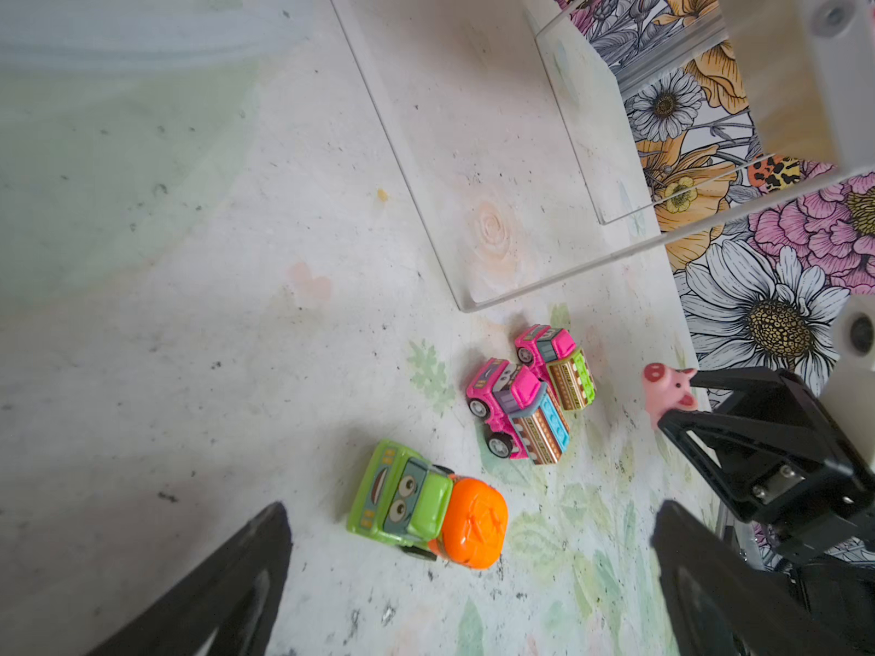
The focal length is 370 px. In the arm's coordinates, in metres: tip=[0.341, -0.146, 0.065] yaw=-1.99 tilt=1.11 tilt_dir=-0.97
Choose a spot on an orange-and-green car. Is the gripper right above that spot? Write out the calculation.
Orange-and-green car: at (427, 511)
Going straight down, the gripper lands at: (385, 521)
Gap right in the image ≈ 0.009 m
Gap up in the image ≈ 0.003 m
Image right, in the arm's axes = (cos(yaw), sin(yaw)) = (cos(-1.99), sin(-1.99)) = (-0.407, -0.913)
Image up, in the arm's axes = (-sin(yaw), cos(yaw)) = (0.913, -0.407)
Move = gap right · image right + gap up · image up = 0.009 · (-0.407, -0.913) + 0.003 · (0.913, -0.407) = (-0.001, -0.009) m
Goal = tip + move = (0.341, -0.146) + (-0.001, -0.009) = (0.340, -0.155) m
Distance to move = √((-0.001)² + (-0.009)²) = 0.009 m
Lined up (within 0.02 m)? 0.009 < 0.02, so yes
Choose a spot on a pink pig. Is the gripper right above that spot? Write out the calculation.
Pink pig: at (668, 388)
Going straight down, the gripper lands at: (385, 521)
Gap right in the image ≈ 0.172 m
Gap up in the image ≈ 0.060 m
Image right, in the arm's axes = (cos(yaw), sin(yaw)) = (cos(-1.99), sin(-1.99)) = (-0.407, -0.913)
Image up, in the arm's axes = (-sin(yaw), cos(yaw)) = (0.913, -0.407)
Move = gap right · image right + gap up · image up = 0.172 · (-0.407, -0.913) + 0.060 · (0.913, -0.407) = (-0.015, -0.181) m
Goal = tip + move = (0.341, -0.146) + (-0.015, -0.181) = (0.326, -0.327) m
Distance to move = √((-0.015)² + (-0.181)²) = 0.182 m
Lined up (within 0.02 m)? 0.182 ≥ 0.02, so no
